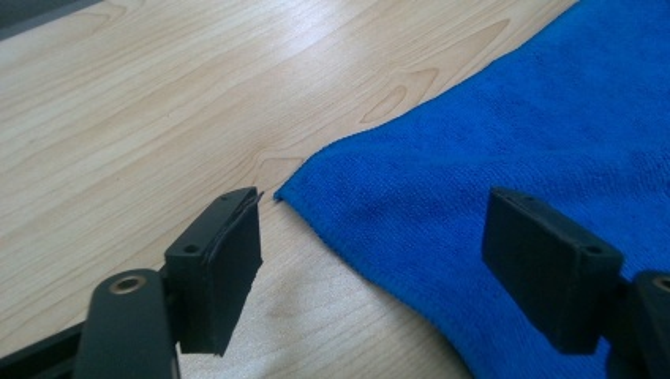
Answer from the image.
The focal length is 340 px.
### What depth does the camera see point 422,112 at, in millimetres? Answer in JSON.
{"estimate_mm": 183}

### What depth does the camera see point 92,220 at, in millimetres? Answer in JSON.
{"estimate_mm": 155}

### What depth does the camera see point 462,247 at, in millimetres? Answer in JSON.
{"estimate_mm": 143}

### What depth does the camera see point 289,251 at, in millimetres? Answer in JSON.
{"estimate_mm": 149}

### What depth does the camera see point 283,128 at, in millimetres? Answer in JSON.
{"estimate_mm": 180}

